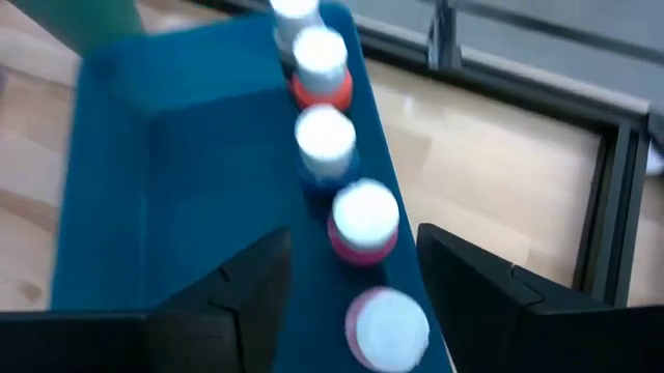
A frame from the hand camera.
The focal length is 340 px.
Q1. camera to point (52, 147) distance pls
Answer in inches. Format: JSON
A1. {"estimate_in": 10.9}

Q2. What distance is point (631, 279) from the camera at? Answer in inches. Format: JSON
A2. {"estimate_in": 8.5}

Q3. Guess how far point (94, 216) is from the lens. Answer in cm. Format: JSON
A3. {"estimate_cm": 20.3}

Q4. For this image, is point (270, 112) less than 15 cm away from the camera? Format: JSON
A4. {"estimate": false}

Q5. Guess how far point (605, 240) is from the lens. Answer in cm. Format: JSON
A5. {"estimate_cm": 21.1}

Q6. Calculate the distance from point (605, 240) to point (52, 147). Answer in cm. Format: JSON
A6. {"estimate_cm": 41.6}

